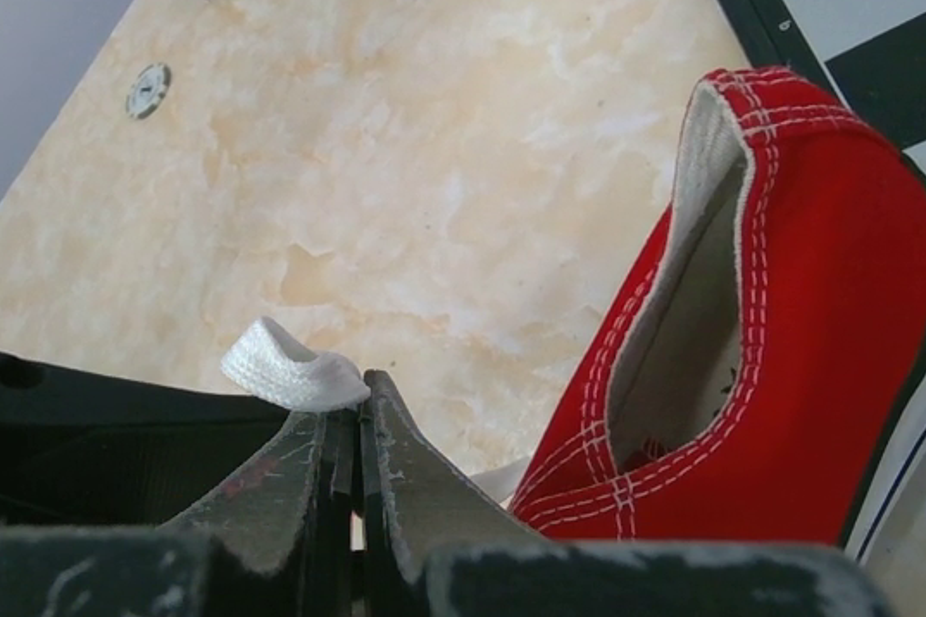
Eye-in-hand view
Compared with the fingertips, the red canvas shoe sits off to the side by eight centimetres to the right.
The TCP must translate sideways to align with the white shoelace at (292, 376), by one centimetre to the left.
